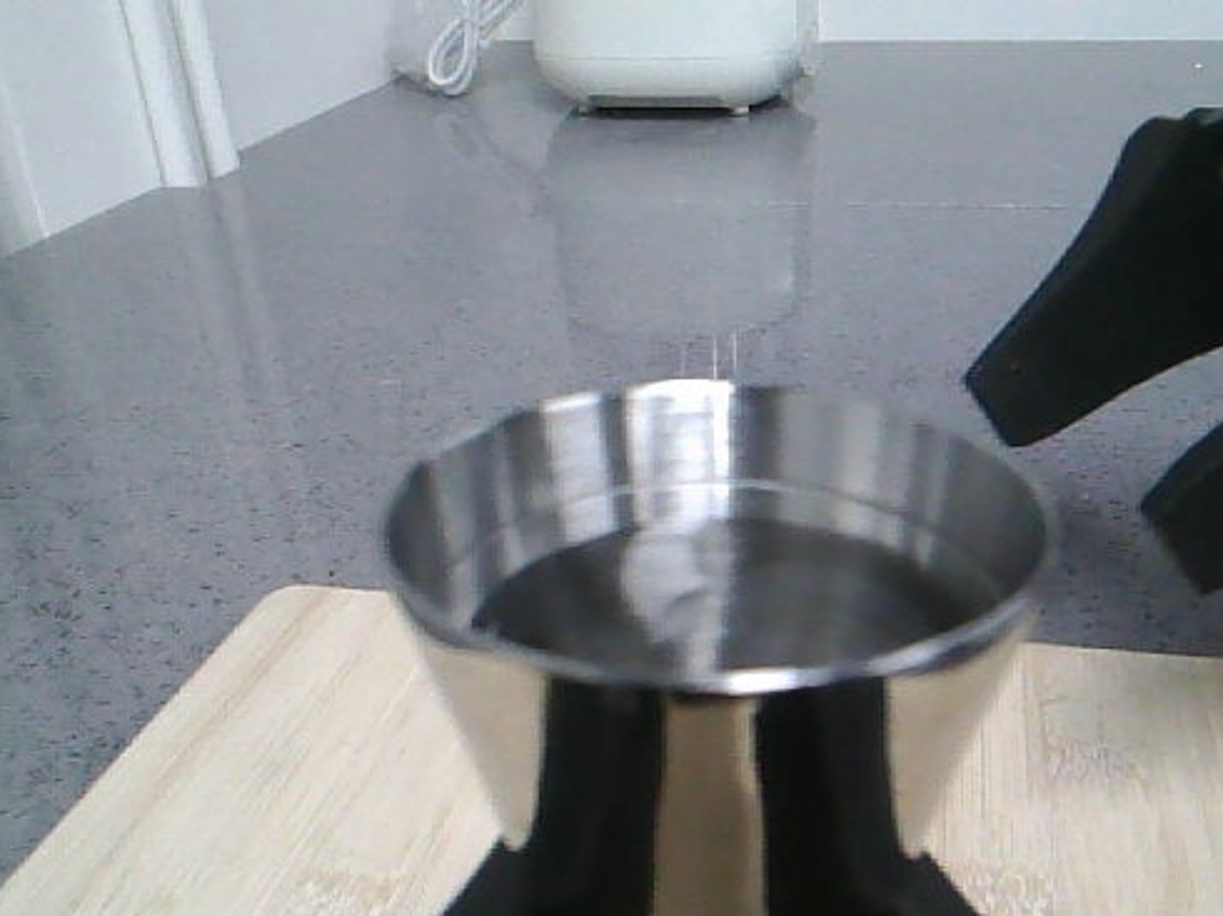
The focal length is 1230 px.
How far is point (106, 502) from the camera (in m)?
0.41
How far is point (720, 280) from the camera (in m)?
0.59
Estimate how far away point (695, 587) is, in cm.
10.6
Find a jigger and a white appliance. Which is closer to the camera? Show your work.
Jigger: at (722, 612), depth ≈ 10.6 cm
White appliance: at (612, 51), depth ≈ 89.3 cm
Compare the depths: 10.6 < 89.3
Answer: jigger
